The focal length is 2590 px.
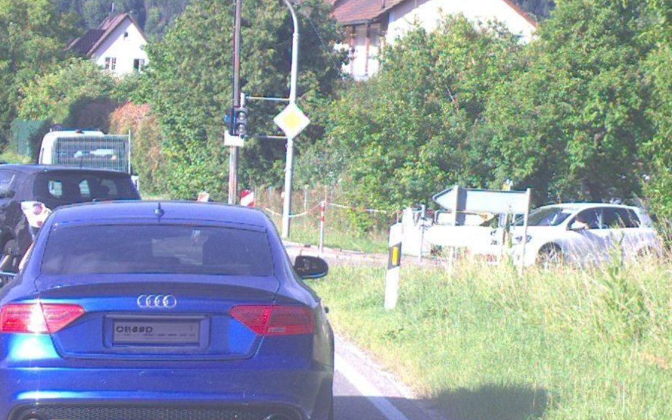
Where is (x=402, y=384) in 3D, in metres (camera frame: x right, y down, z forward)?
(0.50, 1.30, 19.45)

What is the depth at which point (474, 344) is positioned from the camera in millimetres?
20337

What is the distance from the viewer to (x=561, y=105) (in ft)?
178

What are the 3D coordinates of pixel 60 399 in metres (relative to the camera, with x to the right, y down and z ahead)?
(-1.30, 0.89, 12.28)

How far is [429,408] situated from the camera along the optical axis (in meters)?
17.4

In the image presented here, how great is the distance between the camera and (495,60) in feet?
223

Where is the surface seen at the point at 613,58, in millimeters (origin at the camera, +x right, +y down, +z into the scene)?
(5867, -3183, 54862)

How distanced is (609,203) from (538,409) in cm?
3547

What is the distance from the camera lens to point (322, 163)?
7171 cm

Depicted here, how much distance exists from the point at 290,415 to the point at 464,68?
171 feet

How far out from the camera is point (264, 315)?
12379mm

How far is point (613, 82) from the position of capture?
53838mm

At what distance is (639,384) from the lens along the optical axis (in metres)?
16.1

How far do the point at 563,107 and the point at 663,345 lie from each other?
34.8 metres

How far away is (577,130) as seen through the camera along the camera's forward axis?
54112 millimetres
